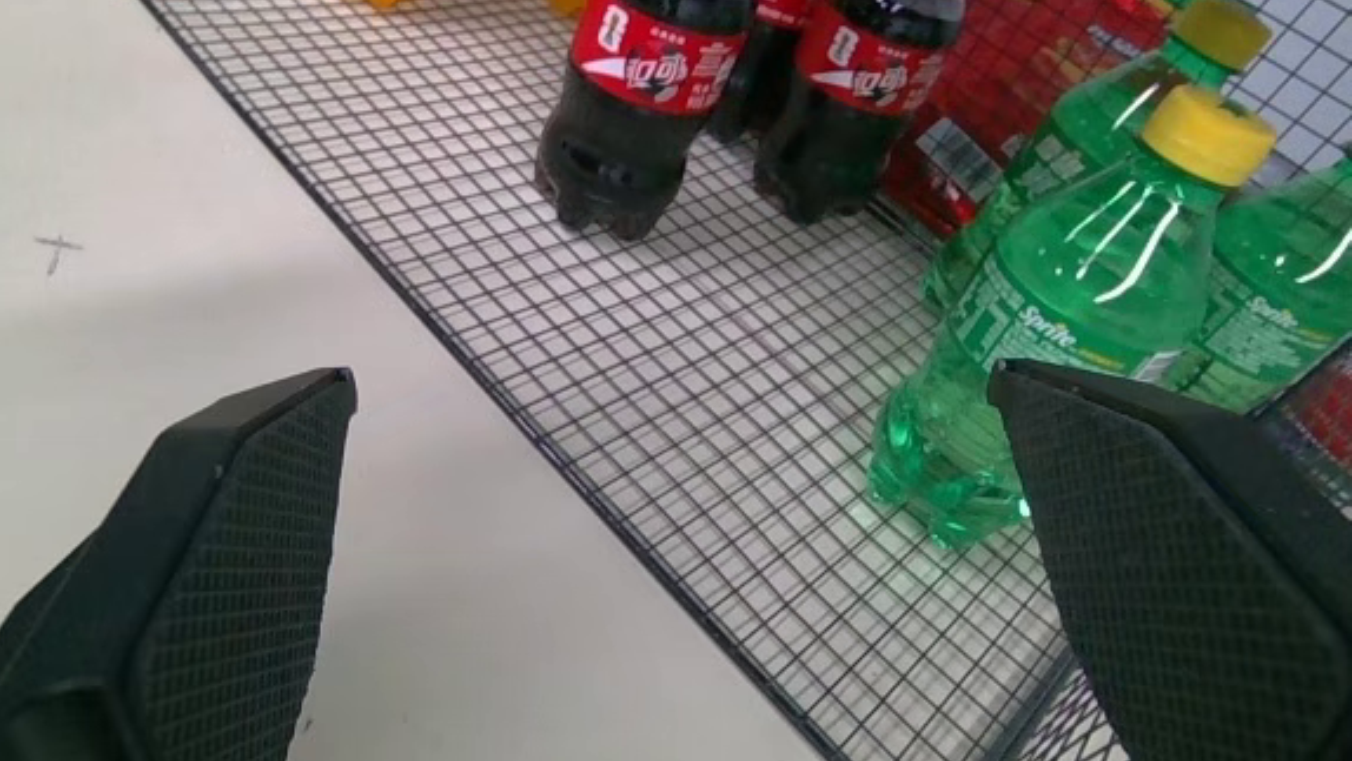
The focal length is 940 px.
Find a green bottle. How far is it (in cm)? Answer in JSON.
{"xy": [1094, 281], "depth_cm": 25.8}
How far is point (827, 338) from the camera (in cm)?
40.6
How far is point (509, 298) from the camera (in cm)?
35.2
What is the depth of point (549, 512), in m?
0.29
